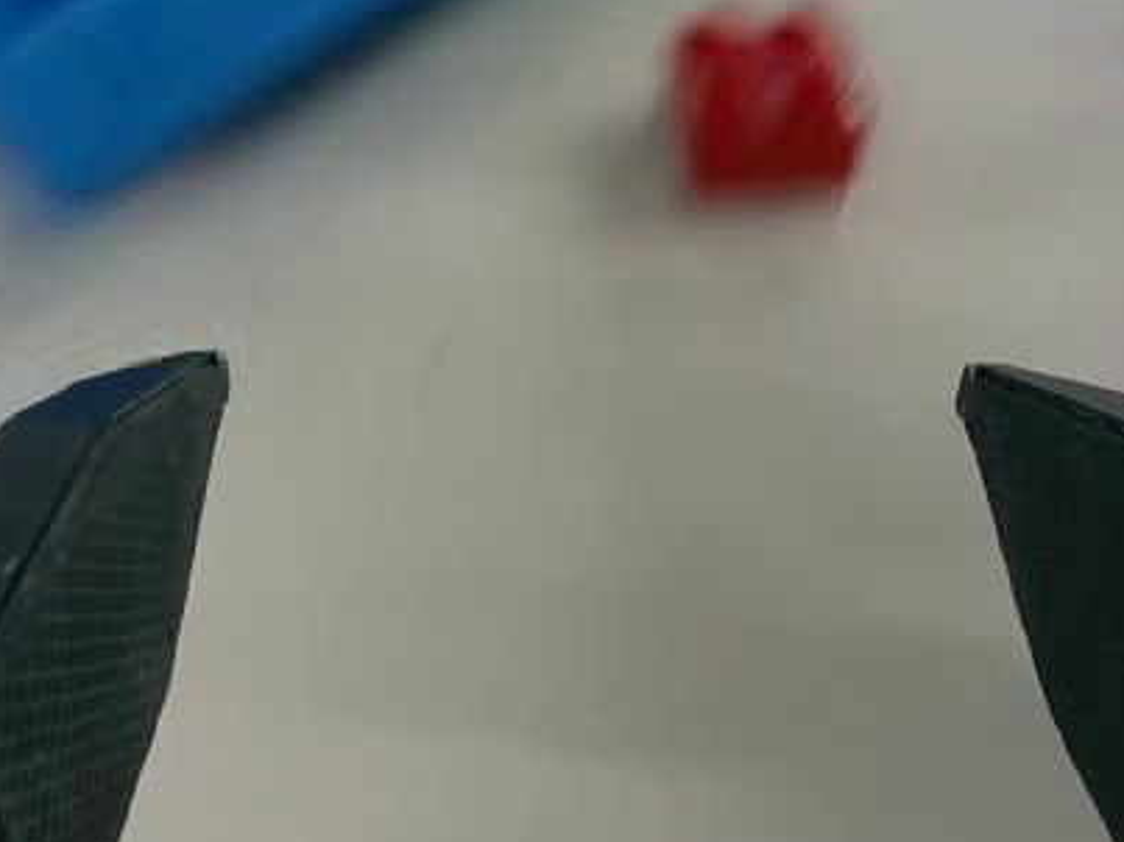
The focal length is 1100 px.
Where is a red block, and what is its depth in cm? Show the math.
Position in the image: (771, 98)
Edge pixels: (676, 107), (863, 95)
Apparent size = √((863 - 676)² + (107 - 95)²) = 187 px
True size ≈ 3.5 cm
Distance from the camera = focal length · true size / apparent size = 1100 · 3.5 / 187 = 20.6 cm
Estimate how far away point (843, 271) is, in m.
0.191
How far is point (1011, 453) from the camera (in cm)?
9.3
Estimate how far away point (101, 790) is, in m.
0.072
